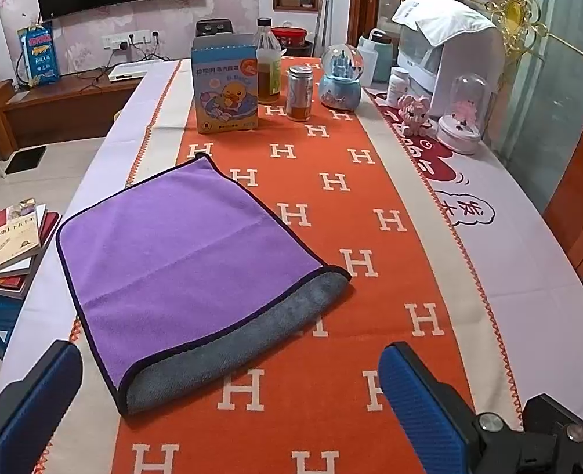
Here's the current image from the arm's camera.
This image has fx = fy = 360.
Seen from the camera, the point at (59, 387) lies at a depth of 8.1 cm.
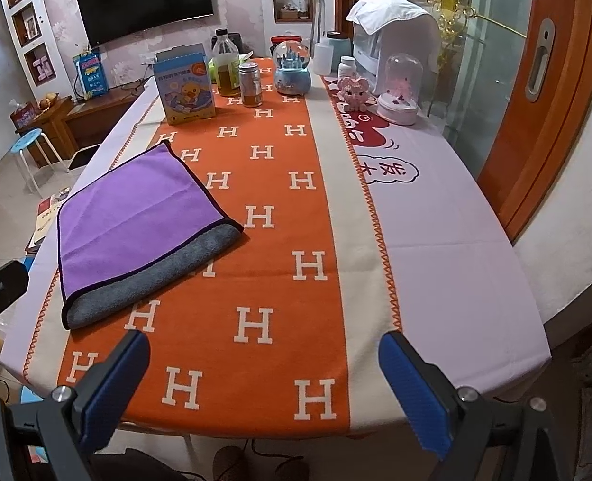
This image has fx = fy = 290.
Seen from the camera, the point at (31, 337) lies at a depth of 28.7 cm.
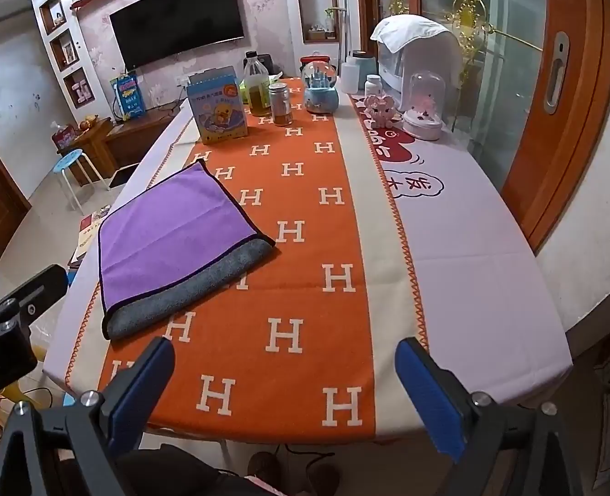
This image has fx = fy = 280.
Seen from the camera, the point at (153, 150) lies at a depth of 70.9 cm.
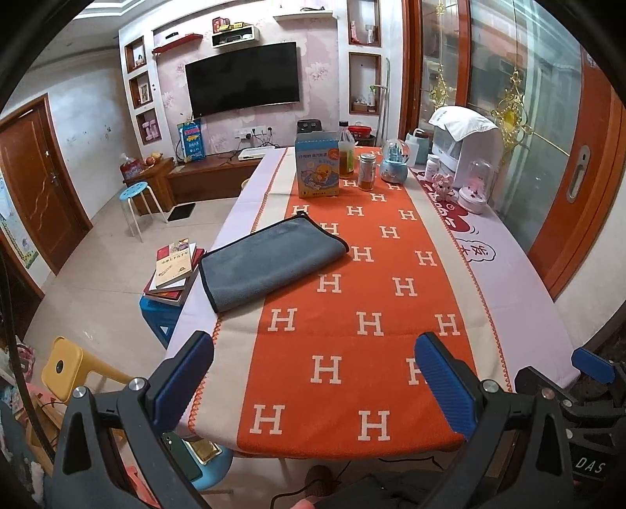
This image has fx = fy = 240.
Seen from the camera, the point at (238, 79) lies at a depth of 168.2 cm.
